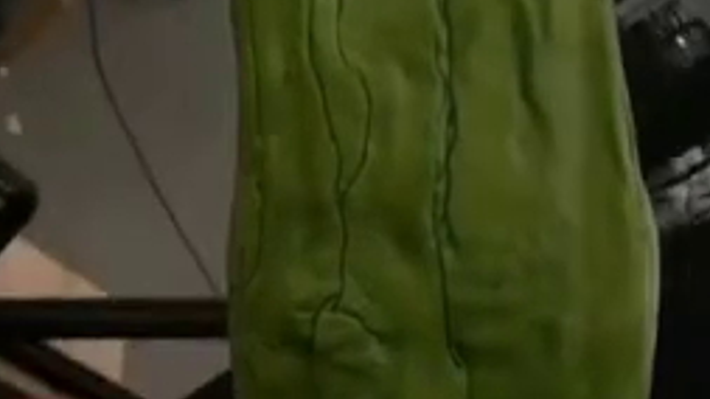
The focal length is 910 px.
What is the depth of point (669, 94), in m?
0.53
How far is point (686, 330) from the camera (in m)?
2.34
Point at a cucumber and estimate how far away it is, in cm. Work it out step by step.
Position in the image: (433, 139)
Edge pixels: (228, 287), (657, 265)
Apparent size = √((657 - 228)² + (287 - 265)²) = 430 px
True size ≈ 4.0 cm
Distance from the camera = focal length × true size / apparent size = 910 × 4.0 / 430 = 8.5 cm
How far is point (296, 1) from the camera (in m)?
0.08
